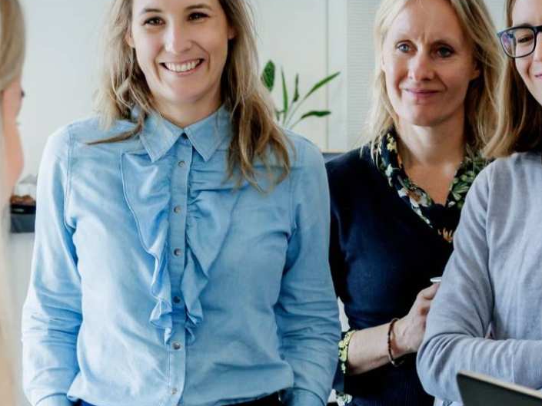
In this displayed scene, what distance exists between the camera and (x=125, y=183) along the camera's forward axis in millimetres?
2468

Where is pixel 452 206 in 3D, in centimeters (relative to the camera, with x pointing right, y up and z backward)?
(33, -1, -254)

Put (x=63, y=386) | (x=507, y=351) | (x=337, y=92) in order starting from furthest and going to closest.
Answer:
(x=337, y=92), (x=63, y=386), (x=507, y=351)

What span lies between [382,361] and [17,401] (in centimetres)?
155

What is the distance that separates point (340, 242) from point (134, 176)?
1.44 ft

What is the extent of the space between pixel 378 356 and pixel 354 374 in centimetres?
11

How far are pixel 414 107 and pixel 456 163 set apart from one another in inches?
5.8

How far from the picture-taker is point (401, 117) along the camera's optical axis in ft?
8.55

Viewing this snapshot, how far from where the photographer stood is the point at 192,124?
252 cm

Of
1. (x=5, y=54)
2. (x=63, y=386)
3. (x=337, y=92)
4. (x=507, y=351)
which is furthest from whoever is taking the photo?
(x=337, y=92)

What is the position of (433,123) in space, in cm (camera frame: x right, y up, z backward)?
(30, 15, -258)

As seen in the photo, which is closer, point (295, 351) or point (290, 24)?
point (295, 351)

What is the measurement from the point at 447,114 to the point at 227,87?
415 mm

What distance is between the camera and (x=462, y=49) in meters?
2.60

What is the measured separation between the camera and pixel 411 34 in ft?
8.51

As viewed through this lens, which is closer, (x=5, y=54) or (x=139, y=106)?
(x=5, y=54)

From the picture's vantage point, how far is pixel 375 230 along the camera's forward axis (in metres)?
2.58

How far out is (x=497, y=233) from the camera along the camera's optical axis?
2271mm

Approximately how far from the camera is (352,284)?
260cm

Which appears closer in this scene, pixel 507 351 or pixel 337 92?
pixel 507 351

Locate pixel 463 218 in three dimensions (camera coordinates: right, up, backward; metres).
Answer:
(0.32, -0.03, -2.34)

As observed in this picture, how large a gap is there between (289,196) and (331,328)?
263mm

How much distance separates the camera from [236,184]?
2.47m
